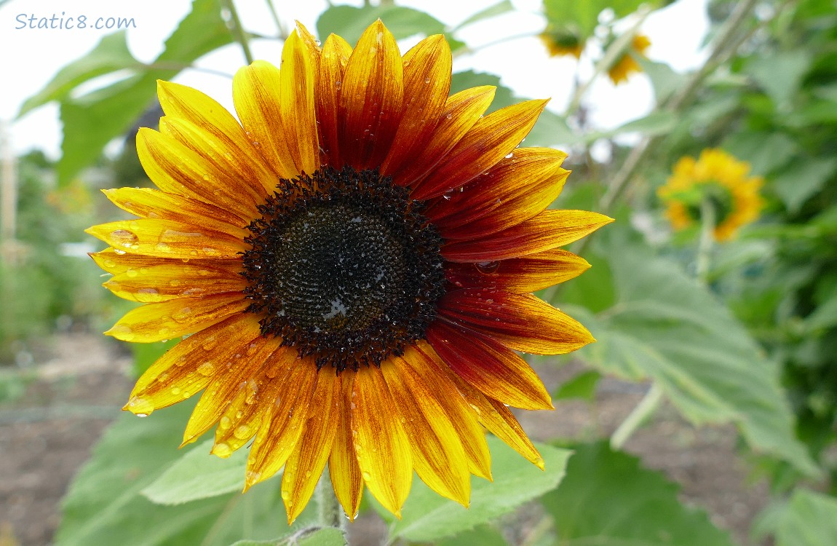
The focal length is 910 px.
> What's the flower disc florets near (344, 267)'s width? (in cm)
5.5 cm
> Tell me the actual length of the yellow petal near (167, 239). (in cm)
4.0 cm
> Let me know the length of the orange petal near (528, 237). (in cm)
4.4 cm
